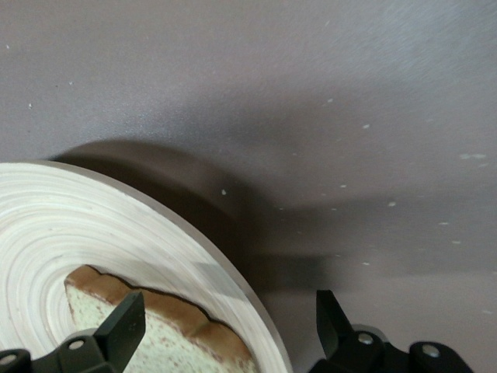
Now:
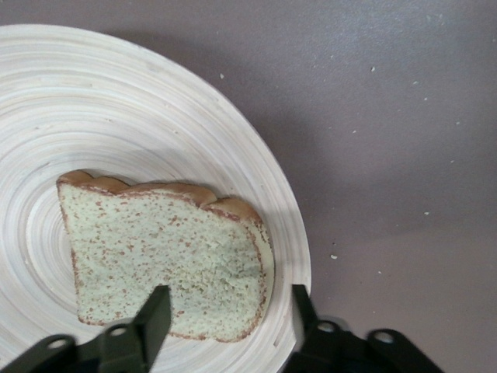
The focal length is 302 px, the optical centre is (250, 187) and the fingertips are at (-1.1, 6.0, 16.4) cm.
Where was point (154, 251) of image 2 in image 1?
[146, 359]
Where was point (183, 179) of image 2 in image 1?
[178, 292]
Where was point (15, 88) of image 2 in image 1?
[29, 201]
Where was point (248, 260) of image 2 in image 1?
out of view
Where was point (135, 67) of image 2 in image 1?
[125, 206]
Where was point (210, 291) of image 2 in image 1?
out of view
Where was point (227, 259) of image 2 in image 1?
out of view
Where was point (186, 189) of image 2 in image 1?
[177, 312]
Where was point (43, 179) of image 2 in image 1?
[59, 266]
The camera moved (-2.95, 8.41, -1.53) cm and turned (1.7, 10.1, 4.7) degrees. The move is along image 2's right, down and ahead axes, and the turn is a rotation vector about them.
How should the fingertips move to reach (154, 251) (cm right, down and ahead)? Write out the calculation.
Match in image 1: (146, 359)
Lens distortion: small
With the camera's turn undone = (146, 359) rotated by (-1.7, -10.1, -4.7) degrees = (96, 396)
Parallax in y = 396 - 251 = 145 px
Pixels from centre = 396 - 187 = 209 px
Depth = (focal length * move down - pixels from centre * move ahead) / parallax = (302 * 8.41 - 209 * (-1.53)) / 145 = (2539.82 - (-319.77)) / 145 = 2859.59 / 145 = 19.7 cm
Right of the camera = (x - centre x) * depth / focal length = (154 - 250) * 19.7 / 302 = -6.3 cm
Down from the camera = (y - centre y) * depth / focal length = (251 - 187) * 19.7 / 302 = 4.2 cm
From the fingertips = (right, down, depth) - fingertips = (-6.3, 4.2, 19.7) - (-1.1, 6.0, 16.4) = (-5.2, -1.8, 3.3) cm
Would the fingertips close on that exact spot? no
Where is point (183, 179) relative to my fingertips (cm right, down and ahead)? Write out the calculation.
Match in image 1: (178, 292)
Lens distortion: small
With the camera's turn undone = (178, 292) rotated by (-1.7, -10.1, -4.7) degrees = (128, 317)
Parallax in y = 317 - 179 = 138 px
Pixels from centre = 317 - 187 = 130 px
Depth = (focal length * move down - pixels from centre * move ahead) / parallax = (302 * 8.41 - 130 * (-1.53)) / 138 = (2539.82 - (-198.9)) / 138 = 2738.72 / 138 = 19.8 cm
Right of the camera = (x - centre x) * depth / focal length = (183 - 250) * 19.8 / 302 = -4.4 cm
Down from the camera = (y - centre y) * depth / focal length = (179 - 187) * 19.8 / 302 = -0.5 cm
From the fingertips = (right, down, depth) - fingertips = (-4.4, -0.5, 19.8) - (-1.1, 6.0, 16.4) = (-3.3, -6.5, 3.4) cm
Would the fingertips close on that exact spot? no
